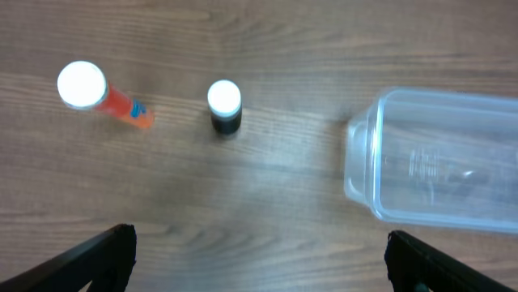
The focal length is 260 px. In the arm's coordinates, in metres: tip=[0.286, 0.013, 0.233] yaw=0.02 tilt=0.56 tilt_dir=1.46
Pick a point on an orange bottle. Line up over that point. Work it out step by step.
Orange bottle: pixel (87, 92)
Going straight down, the gripper lands at: (243, 191)
Gap right in the image ≈ -0.123 m
Gap up in the image ≈ 0.083 m
Image right, in the arm's axes = (cos(yaw), sin(yaw)) = (cos(0.02), sin(0.02)) = (1.000, 0.020)
Image up, in the arm's axes = (-sin(yaw), cos(yaw)) = (-0.020, 1.000)
Move = gap right * image right + gap up * image up = -0.123 * (1.000, 0.020) + 0.083 * (-0.020, 1.000) = (-0.125, 0.081) m
New position = tip + move = (0.286, 0.013) + (-0.125, 0.081) = (0.161, 0.094) m
Length of the move = sqrt((-0.125)^2 + 0.081^2) = 0.149 m
Lined up to begin with (within 0.02 m)? 0.149 >= 0.02, so no
